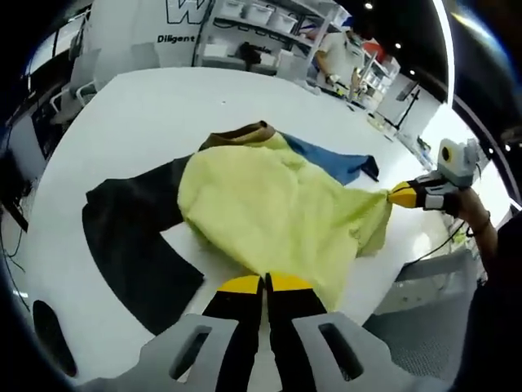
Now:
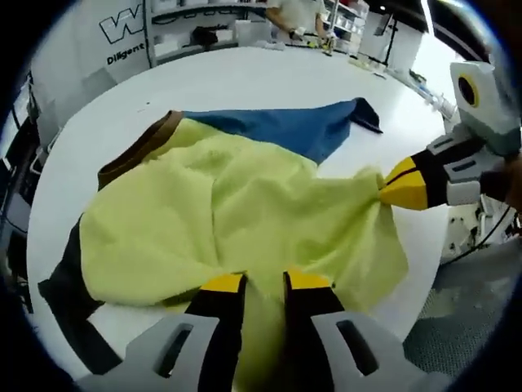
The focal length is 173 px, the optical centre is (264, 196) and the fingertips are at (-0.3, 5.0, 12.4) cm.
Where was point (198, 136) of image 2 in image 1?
[280, 146]
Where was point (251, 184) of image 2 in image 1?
[316, 183]
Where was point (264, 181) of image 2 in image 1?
[321, 184]
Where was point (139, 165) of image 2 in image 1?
[243, 146]
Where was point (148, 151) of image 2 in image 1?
[250, 141]
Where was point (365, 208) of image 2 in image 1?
[378, 202]
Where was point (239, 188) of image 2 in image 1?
[307, 183]
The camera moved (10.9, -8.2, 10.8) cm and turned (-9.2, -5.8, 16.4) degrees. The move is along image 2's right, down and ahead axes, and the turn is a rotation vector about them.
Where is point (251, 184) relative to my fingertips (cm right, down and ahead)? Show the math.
Match in image 1: (316, 183)
Lens distortion: small
With the camera's turn undone = (316, 183) rotated by (9.2, 5.8, -16.4) degrees = (327, 136)
Disparity in x = 327 - 251 = 76 px
Pixels from centre = 327 - 264 = 63 px
Depth = (focal length * move right - pixels from centre * move ahead) / disparity = (173 * 10.9 - 63 * 10.8) / 76 = (1885.7 - 680.4) / 76 = 1205.3 / 76 = 15.9 cm
Right of the camera = (x - centre x) * depth / focal length = (251 - 264) * 15.9 / 173 = -1.2 cm
Down from the camera = (y - centre y) * depth / focal length = (184 - 196) * 15.9 / 173 = -1.1 cm
Offset = (right, down, depth) - fingertips = (-1.2, -1.1, 15.9) - (-0.3, 5.0, 12.4) = (-0.9, -6.1, 3.5) cm
Between the fingers? no
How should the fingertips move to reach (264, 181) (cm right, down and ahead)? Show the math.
Match in image 1: (321, 184)
Lens distortion: small
With the camera's turn undone = (321, 184) rotated by (9.2, 5.8, -16.4) degrees = (333, 135)
Disparity in x = 333 - 264 = 69 px
Pixels from centre = 333 - 264 = 69 px
Depth = (focal length * move right - pixels from centre * move ahead) / disparity = (173 * 10.9 - 69 * 10.8) / 69 = (1885.7 - 745.2) / 69 = 1140.5 / 69 = 16.5 cm
Right of the camera = (x - centre x) * depth / focal length = (264 - 264) * 16.5 / 173 = 0.0 cm
Down from the camera = (y - centre y) * depth / focal length = (181 - 196) * 16.5 / 173 = -1.4 cm
Offset = (right, down, depth) - fingertips = (0.0, -1.4, 16.5) - (-0.3, 5.0, 12.4) = (0.3, -6.4, 4.1) cm
Between the fingers? no
